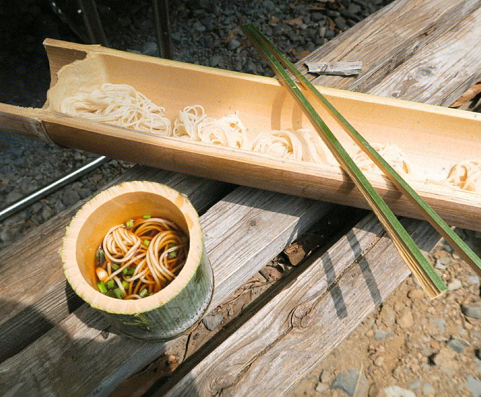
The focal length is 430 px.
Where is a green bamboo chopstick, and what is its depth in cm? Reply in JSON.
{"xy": [358, 177], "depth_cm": 29.4}
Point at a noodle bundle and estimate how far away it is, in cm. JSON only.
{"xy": [119, 108], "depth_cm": 39.2}
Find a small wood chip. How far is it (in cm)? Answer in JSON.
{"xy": [335, 67], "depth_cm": 41.6}
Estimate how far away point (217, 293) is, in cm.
31.7
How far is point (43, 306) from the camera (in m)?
0.306
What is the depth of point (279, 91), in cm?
38.6
